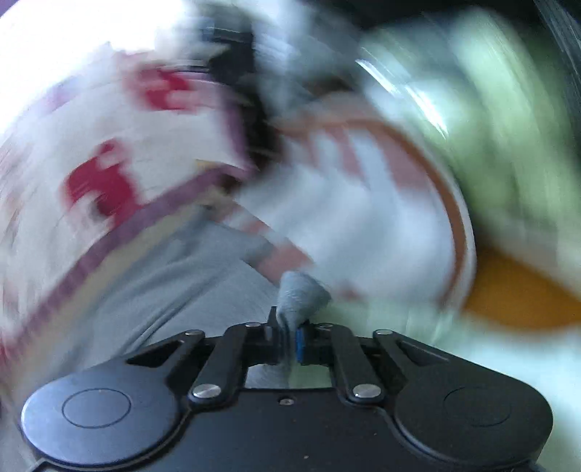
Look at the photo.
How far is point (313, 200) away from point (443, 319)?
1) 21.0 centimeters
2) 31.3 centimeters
2) 31.3 centimeters
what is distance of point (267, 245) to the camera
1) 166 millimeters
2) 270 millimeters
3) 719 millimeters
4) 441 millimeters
4) 441 millimeters
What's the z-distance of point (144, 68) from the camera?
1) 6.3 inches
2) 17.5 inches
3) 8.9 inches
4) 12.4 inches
2) 17.5 inches
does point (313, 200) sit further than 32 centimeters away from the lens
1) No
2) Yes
2) Yes
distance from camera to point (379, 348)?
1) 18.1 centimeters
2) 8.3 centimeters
2) 8.3 centimeters
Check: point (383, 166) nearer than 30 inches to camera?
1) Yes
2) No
1) Yes
